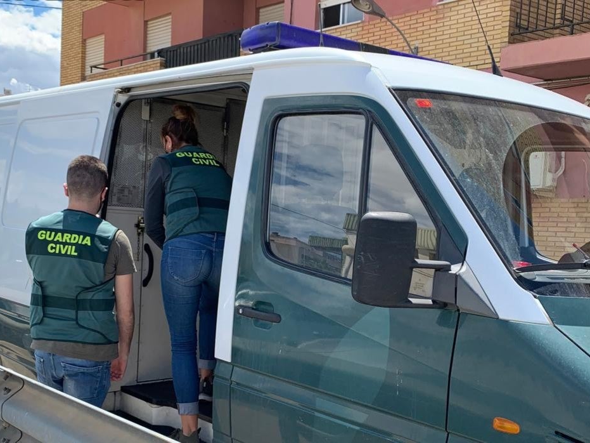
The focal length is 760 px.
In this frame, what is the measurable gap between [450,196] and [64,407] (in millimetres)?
1644

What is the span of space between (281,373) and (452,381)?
2.58 feet

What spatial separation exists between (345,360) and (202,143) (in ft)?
9.29

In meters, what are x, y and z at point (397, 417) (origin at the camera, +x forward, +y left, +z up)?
(2.63, -0.36, -0.68)

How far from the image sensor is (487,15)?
11.4 meters

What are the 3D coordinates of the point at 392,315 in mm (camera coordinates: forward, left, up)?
(2664, -342, -328)

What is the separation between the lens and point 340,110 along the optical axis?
2978mm

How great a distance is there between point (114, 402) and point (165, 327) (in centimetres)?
58

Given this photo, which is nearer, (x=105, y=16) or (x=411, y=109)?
(x=411, y=109)

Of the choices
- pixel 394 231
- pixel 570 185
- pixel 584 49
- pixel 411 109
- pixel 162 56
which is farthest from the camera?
pixel 162 56

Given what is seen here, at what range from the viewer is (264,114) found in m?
3.30

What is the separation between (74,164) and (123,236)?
412mm

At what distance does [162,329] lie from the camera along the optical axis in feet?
16.2

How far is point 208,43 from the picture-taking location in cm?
1718

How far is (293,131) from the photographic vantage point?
3.21m

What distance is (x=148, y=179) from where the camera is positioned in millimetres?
4160

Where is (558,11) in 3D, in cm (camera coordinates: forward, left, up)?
(1187, -411, 328)

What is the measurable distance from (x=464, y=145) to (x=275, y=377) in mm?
1177

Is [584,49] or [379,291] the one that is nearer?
[379,291]

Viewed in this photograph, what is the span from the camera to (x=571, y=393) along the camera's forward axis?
2.22 metres

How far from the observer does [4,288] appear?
16.2ft

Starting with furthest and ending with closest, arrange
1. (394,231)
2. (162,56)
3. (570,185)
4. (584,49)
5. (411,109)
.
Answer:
(162,56) → (584,49) → (570,185) → (411,109) → (394,231)

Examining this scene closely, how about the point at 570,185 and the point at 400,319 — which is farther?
the point at 570,185
